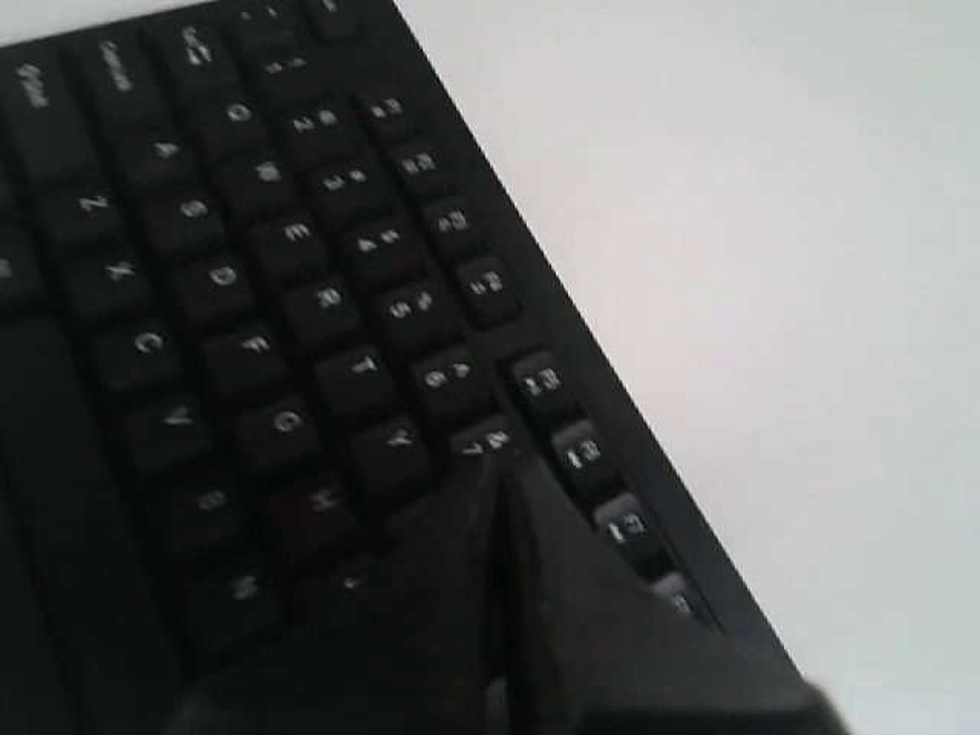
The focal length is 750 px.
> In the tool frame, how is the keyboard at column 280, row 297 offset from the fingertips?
Left 48 mm / up 22 mm / forward 62 mm.
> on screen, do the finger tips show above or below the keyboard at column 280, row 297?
Below.
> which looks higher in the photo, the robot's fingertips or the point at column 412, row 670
The robot's fingertips.
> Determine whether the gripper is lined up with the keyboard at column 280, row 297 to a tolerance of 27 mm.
No.
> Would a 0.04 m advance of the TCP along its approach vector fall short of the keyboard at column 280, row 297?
Yes.
